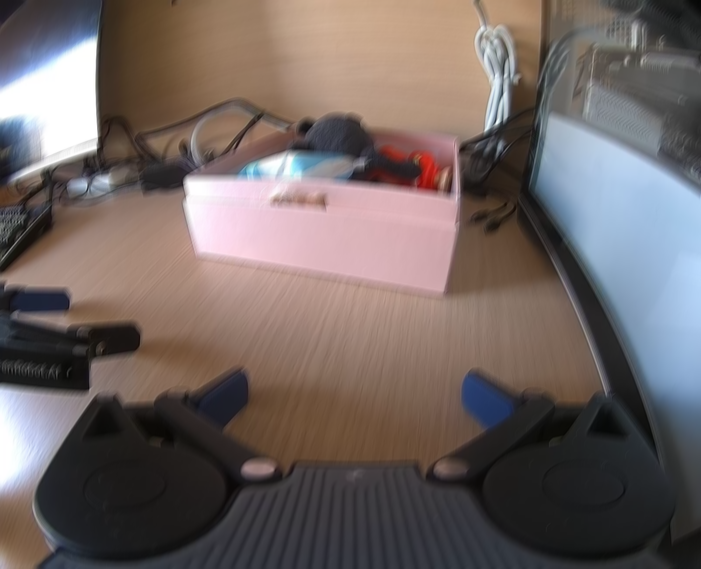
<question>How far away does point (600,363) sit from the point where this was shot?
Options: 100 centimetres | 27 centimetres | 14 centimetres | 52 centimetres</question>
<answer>14 centimetres</answer>
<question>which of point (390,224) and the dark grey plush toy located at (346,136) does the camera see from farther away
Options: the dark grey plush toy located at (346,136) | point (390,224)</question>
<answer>the dark grey plush toy located at (346,136)</answer>
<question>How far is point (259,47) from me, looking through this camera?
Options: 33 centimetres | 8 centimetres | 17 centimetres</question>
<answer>33 centimetres</answer>
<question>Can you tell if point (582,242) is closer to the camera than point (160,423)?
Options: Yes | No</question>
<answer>No</answer>
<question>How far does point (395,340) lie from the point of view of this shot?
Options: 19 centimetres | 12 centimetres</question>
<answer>19 centimetres</answer>
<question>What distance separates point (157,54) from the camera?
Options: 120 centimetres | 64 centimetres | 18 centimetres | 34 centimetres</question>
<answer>34 centimetres</answer>
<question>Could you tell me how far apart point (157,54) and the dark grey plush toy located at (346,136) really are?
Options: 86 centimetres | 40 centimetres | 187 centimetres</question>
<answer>40 centimetres</answer>
